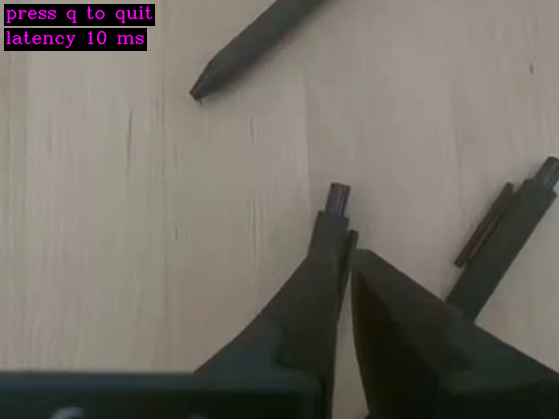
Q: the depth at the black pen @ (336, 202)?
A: 0.156 metres
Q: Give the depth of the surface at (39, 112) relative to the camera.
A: 0.171 metres
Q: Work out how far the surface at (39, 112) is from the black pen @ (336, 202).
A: 0.105 metres
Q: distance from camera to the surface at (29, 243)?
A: 0.166 metres
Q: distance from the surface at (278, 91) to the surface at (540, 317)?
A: 0.108 metres
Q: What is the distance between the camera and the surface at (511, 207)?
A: 0.151 metres
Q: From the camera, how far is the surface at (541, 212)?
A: 0.149 metres
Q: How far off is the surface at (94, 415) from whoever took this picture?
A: 0.037 metres
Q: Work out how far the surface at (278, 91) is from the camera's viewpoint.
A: 0.164 metres
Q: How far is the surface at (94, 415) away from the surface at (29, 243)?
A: 0.146 metres
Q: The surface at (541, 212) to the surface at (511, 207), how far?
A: 0.009 metres
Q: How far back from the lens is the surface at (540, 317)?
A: 0.150 metres
